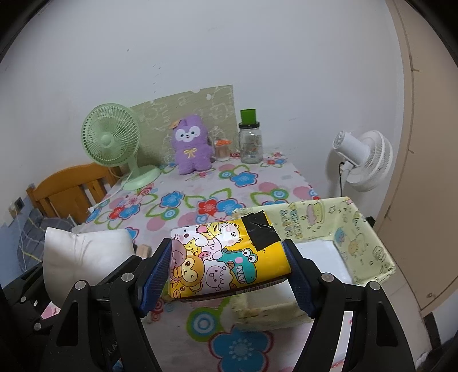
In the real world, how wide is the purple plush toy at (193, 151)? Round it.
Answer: 12 centimetres
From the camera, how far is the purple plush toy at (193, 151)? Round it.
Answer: 58 centimetres
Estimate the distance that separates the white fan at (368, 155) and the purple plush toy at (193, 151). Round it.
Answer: 70 centimetres
